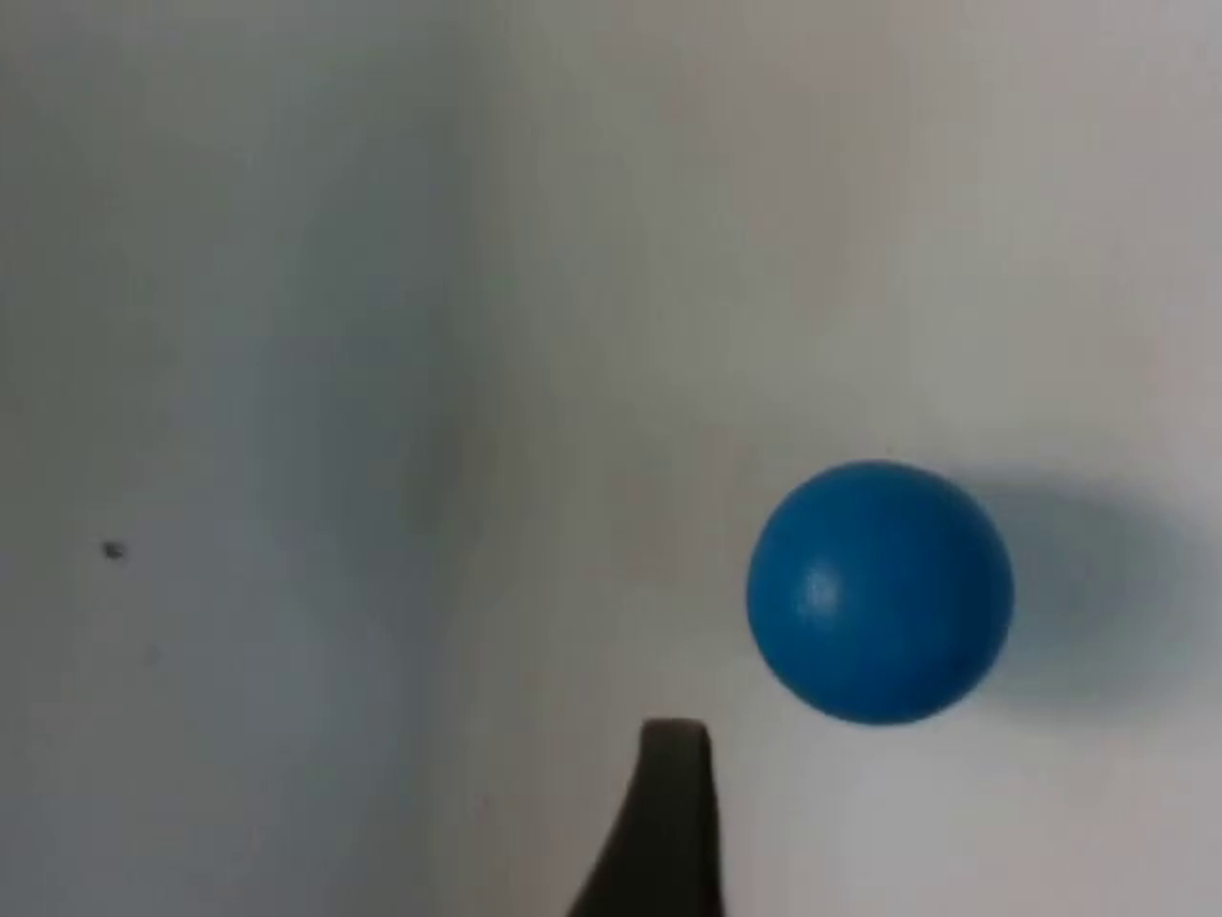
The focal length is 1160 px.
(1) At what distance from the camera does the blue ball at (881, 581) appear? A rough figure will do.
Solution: 18 centimetres
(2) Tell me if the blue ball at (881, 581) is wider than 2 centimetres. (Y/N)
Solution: Y
